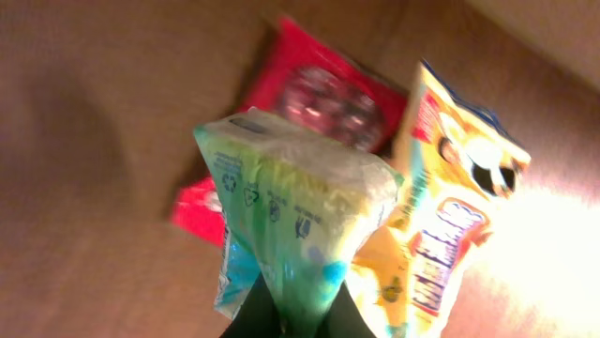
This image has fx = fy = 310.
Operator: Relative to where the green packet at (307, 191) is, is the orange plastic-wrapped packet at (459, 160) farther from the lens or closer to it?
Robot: farther
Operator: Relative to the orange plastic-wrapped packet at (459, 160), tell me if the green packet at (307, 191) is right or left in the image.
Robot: left
